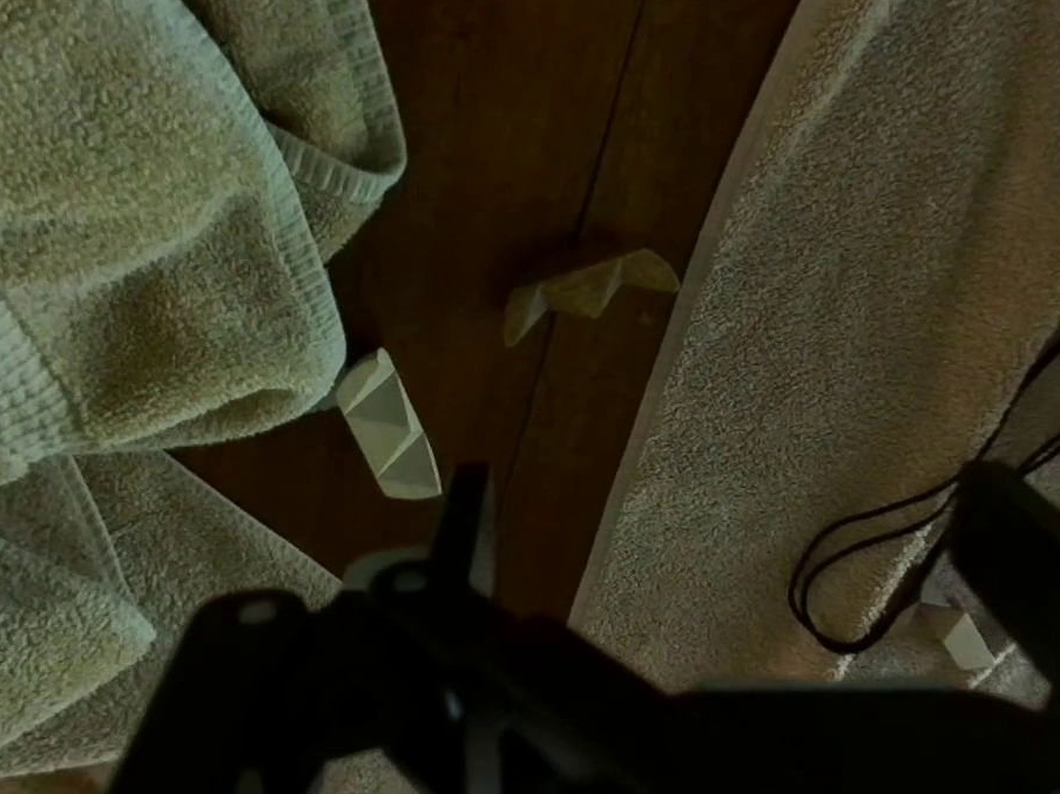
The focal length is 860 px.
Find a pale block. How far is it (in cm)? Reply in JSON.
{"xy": [391, 429], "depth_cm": 35.9}
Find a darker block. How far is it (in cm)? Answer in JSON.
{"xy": [589, 287], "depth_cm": 34.7}
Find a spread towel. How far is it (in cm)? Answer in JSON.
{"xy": [794, 347], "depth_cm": 40.1}
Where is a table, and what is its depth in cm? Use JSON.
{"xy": [490, 102], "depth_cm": 32.6}
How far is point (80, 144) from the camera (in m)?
0.227
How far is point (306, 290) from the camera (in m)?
0.313
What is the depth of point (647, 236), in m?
0.366
